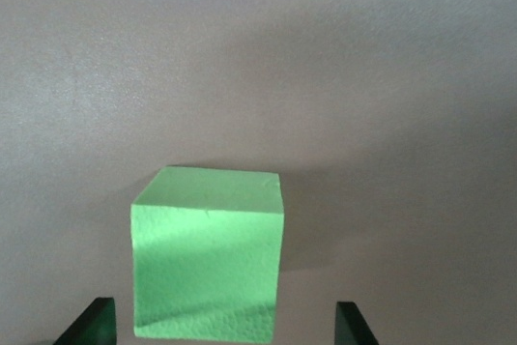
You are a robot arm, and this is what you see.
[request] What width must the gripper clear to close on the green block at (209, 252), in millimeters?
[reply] 59 mm
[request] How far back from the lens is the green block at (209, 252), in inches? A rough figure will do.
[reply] 6 in
